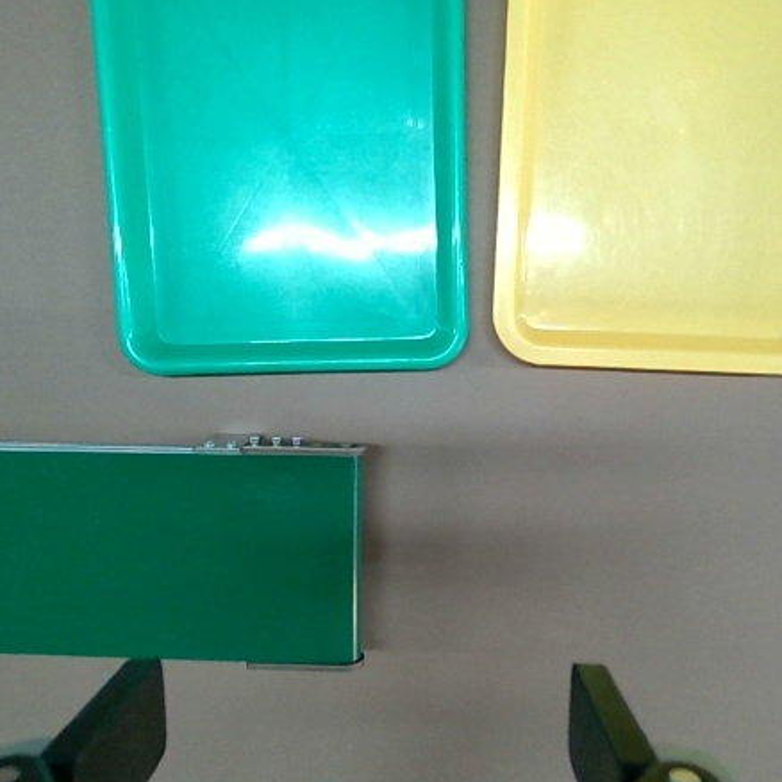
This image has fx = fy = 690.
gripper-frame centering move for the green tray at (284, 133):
Left by 3.3 inches / up by 9.2 inches.
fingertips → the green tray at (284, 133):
17.3 inches.
